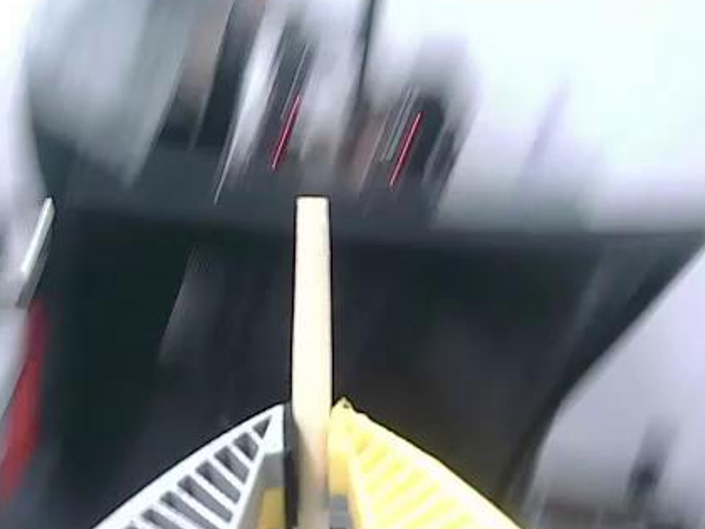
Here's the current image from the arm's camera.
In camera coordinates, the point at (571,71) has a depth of 1.175 metres.
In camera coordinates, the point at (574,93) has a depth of 1.175 metres.
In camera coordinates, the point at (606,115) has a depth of 1.168 metres.
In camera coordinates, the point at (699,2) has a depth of 1.124 metres.
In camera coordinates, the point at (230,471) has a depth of 0.111 metres.
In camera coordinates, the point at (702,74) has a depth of 1.128 metres.
